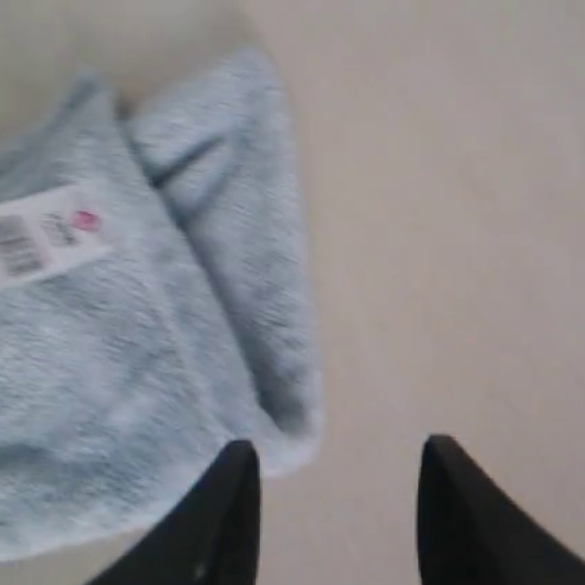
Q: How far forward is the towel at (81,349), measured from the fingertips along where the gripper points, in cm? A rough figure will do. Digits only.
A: 11
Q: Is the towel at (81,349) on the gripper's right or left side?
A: left
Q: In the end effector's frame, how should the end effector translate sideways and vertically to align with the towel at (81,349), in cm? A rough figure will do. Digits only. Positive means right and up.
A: [-9, -2]
